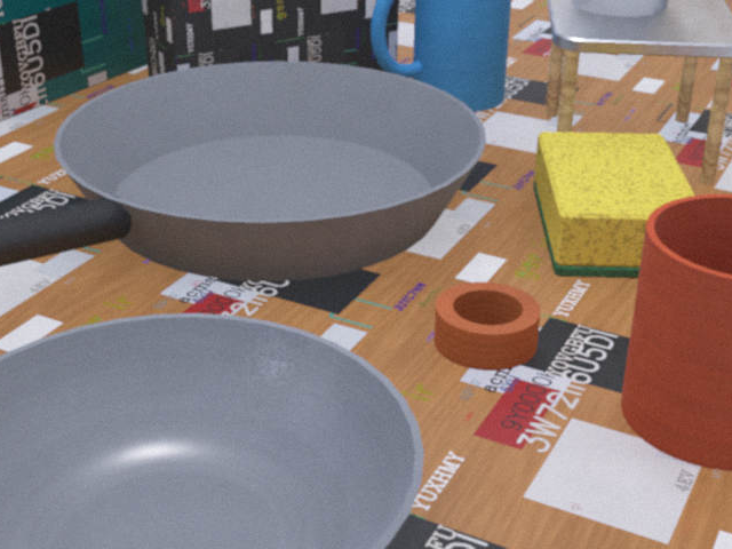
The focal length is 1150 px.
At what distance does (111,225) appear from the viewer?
55.8 centimetres

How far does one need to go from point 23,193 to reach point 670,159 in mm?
372

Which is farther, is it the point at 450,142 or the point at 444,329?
the point at 450,142

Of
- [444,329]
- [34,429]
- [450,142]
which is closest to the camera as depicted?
[34,429]

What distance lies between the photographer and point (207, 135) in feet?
2.423

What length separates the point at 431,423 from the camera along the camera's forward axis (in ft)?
1.579

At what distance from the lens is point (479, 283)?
21.60 inches

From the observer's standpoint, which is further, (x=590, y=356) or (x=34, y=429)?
(x=590, y=356)

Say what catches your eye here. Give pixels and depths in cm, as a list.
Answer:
- pan (230, 170): 69.9 cm
- sponge (602, 198): 59.4 cm

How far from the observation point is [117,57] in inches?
33.61

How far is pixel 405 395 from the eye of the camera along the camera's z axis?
0.499 metres

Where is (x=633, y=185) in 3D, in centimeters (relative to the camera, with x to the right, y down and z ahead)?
(14.0, -4.7, 60.8)

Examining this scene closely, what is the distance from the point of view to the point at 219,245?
562 mm

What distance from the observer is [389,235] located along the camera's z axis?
586 mm

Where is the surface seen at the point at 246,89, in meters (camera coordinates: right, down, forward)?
(-0.078, -0.120, 0.748)

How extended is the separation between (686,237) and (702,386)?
0.240 ft

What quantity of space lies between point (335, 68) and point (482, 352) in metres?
0.297

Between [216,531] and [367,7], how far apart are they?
49.6 centimetres
